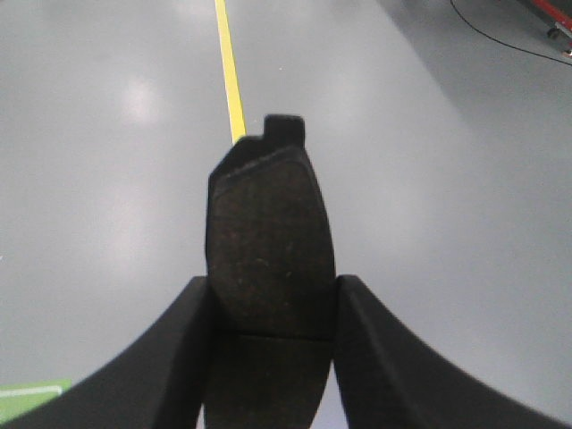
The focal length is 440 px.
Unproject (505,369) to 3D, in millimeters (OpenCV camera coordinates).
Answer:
(592, 444, 1122)

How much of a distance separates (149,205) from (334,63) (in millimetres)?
1237

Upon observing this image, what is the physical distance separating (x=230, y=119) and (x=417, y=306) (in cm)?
99.9

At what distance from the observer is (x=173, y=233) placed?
133.3cm

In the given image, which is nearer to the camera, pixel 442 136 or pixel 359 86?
pixel 442 136

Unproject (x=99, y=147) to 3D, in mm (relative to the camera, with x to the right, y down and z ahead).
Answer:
(-634, -174, 1612)

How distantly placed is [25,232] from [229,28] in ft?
5.11

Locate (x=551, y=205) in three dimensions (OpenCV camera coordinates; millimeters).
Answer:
(972, 34, 1536)

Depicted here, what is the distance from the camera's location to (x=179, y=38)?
224.8 cm

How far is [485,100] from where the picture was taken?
199.1cm

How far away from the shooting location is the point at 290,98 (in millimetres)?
1922

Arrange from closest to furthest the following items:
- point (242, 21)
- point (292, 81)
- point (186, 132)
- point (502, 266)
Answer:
point (502, 266)
point (186, 132)
point (292, 81)
point (242, 21)

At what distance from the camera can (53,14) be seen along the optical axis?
7.802 feet

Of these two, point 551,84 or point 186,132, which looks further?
point 551,84

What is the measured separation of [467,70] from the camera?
2186 mm

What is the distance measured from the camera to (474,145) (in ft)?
5.76

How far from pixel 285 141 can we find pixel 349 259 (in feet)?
4.08

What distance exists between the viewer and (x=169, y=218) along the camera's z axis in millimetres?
1374

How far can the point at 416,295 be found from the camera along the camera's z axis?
1.26 m

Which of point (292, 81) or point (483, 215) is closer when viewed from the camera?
point (483, 215)

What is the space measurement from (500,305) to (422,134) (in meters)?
0.78

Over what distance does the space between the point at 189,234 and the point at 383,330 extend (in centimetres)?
127.3

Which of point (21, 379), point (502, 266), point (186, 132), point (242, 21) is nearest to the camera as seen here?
point (21, 379)
